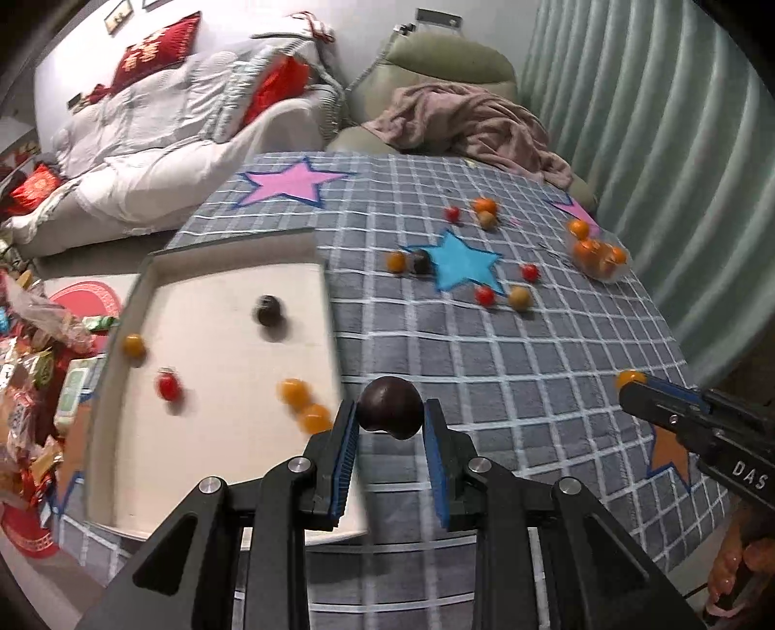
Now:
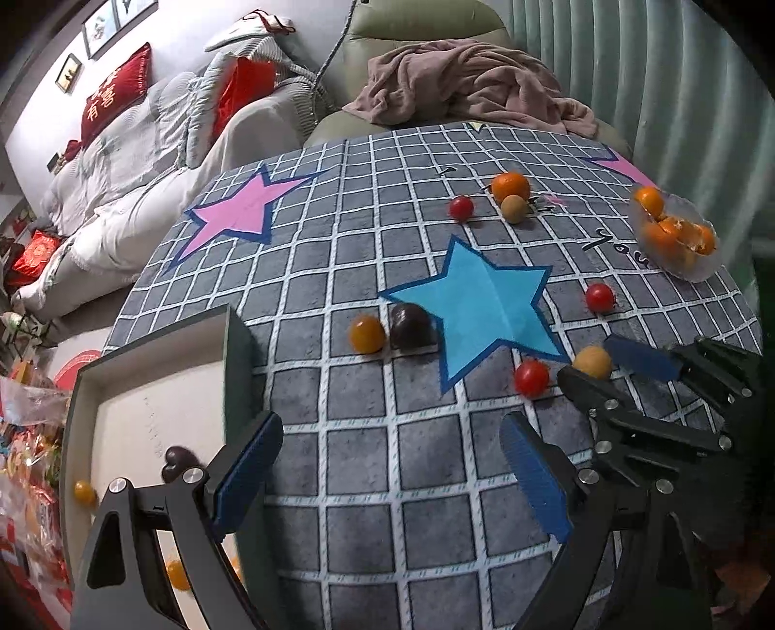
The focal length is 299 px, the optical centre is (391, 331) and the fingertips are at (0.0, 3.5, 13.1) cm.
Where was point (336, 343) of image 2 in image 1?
[375, 265]
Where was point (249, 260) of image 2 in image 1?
[307, 215]
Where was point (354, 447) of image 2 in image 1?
[389, 311]
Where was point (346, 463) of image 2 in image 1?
[384, 317]
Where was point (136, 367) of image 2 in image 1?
[212, 260]
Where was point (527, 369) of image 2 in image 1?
[483, 293]
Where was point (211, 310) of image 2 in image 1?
[301, 229]
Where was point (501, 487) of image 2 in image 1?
[469, 342]
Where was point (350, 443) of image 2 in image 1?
[386, 309]
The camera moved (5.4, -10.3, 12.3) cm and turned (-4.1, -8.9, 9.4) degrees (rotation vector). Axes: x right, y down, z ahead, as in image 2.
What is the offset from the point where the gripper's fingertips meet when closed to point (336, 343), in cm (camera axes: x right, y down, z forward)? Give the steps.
In image 1: (375, 265)
Lens distortion: small
With the camera's turn undone = (375, 265) rotated by (4.1, 8.9, -9.4) degrees = (409, 242)
Disparity in y = 242 - 343 = -101 px
Pixels from centre = 242 - 331 = -89 px
Depth = (focal length * move down - pixels from centre * move ahead) / disparity = (299 * (-10.3) - (-89) * 12.3) / (-101) = (-3079.7 - (-1094.7)) / (-101) = -1985 / (-101) = 19.7 cm
Right of the camera = (x - centre x) * depth / focal length = (336 - 391) * 19.7 / 299 = -3.6 cm
Down from the camera = (y - centre y) * depth / focal length = (343 - 331) * 19.7 / 299 = 0.8 cm
From the fingertips = (right, down, depth) - fingertips = (-3.6, 0.8, 19.7) - (0.0, 3.5, 13.1) = (-3.6, -2.7, 6.6) cm
Would the fingertips close on that exact spot? no
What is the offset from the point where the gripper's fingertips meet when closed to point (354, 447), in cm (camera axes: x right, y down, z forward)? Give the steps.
In image 1: (389, 311)
Lens distortion: small
With the camera's turn undone = (389, 311) rotated by (4.1, 8.9, -9.4) degrees = (431, 286)
Disparity in y = 286 - 447 = -161 px
Pixels from centre = 286 - 331 = -45 px
Depth = (focal length * move down - pixels from centre * move ahead) / disparity = (299 * (-10.3) - (-45) * 12.3) / (-161) = (-3079.7 - (-553.5)) / (-161) = -2526.2 / (-161) = 15.7 cm
Right of the camera ~ -2.0 cm
Down from the camera ~ 6.4 cm
From the fingertips = (right, down, depth) - fingertips = (-2.0, 6.4, 15.7) - (0.0, 3.5, 13.1) = (-2.0, 2.9, 2.6) cm
Would the fingertips close on that exact spot? no
